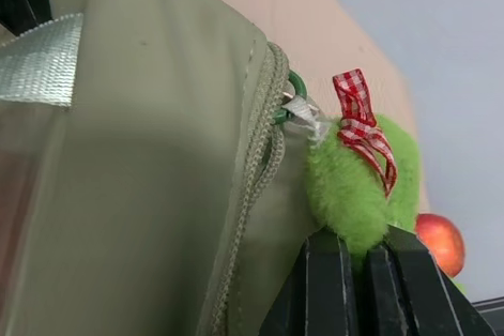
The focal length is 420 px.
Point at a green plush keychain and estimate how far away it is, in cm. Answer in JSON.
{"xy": [349, 182], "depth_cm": 9.1}
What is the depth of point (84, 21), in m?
0.087
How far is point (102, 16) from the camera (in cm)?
8.8
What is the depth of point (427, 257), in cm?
7.6
